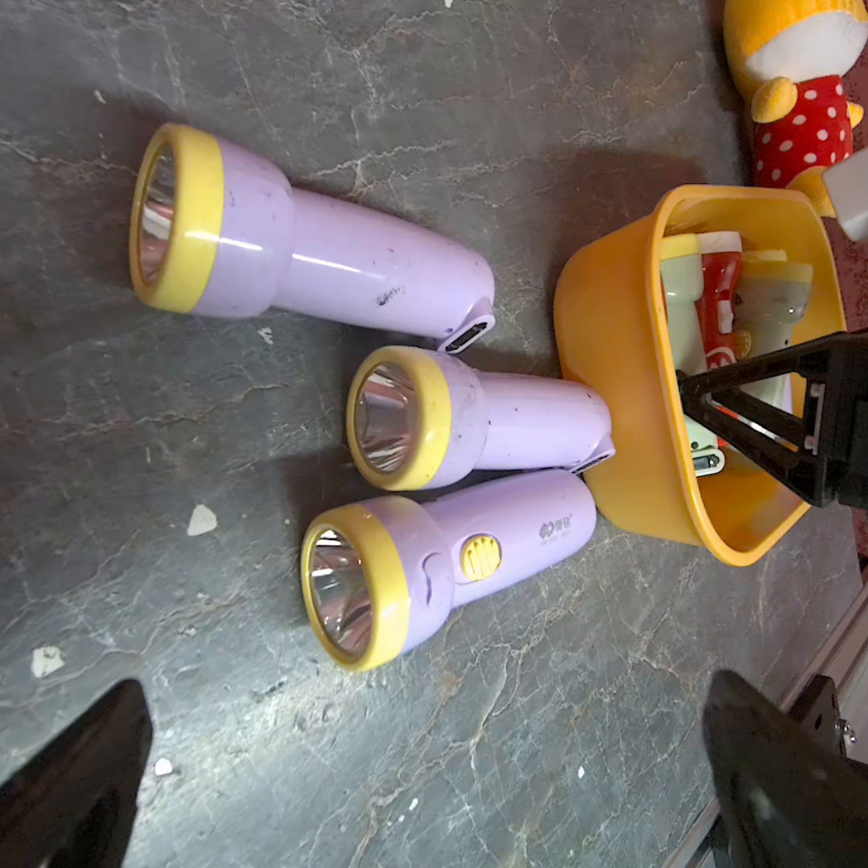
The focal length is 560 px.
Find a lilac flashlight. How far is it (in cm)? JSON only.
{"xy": [243, 243], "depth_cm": 14.2}
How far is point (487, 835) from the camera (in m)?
0.225
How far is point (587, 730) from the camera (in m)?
0.270
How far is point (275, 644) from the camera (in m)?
0.180
